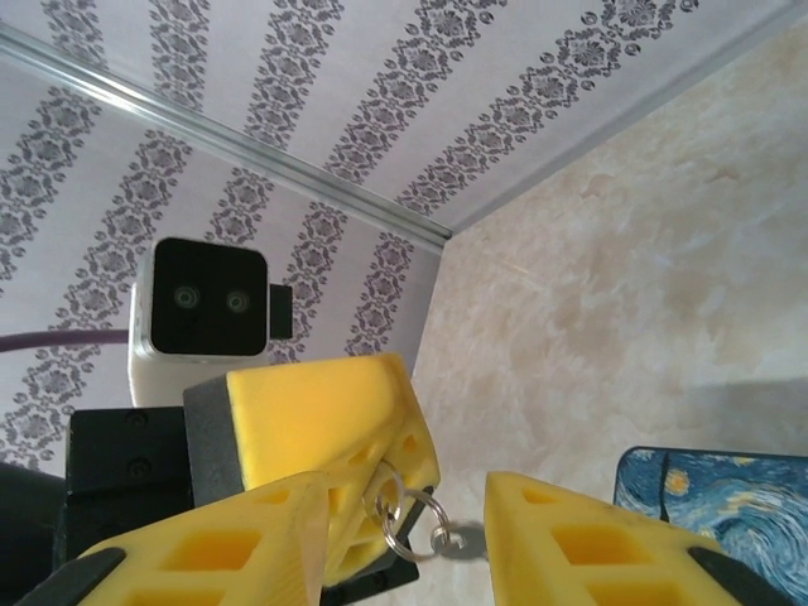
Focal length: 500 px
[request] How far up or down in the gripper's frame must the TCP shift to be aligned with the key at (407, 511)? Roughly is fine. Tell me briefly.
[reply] Shift 1 inch down.
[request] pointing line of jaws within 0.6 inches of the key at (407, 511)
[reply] no
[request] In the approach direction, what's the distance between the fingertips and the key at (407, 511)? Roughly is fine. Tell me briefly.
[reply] Approx. 1 inch.
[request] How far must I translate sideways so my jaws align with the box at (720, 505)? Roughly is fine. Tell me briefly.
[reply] 6 inches to the right.
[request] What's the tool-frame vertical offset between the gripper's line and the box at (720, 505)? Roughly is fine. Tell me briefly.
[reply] Around 4 inches down, I think.
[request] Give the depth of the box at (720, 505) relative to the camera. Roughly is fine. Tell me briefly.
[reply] Roughly 9 inches.
